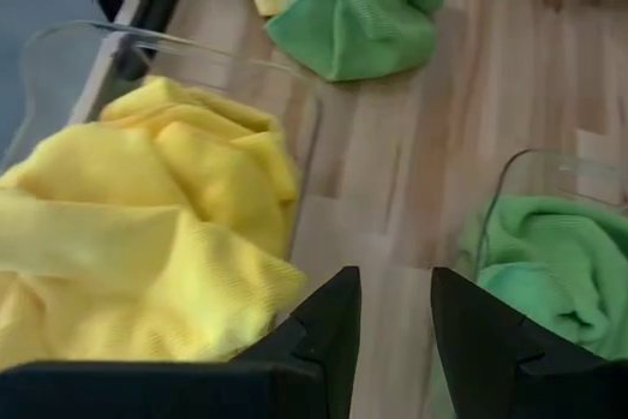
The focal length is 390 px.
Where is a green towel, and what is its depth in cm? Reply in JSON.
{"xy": [358, 40], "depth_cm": 33.0}
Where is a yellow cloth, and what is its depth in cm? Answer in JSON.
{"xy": [135, 222], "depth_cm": 18.6}
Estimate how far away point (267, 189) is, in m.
0.239
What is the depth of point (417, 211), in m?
0.334
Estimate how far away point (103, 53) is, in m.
0.320
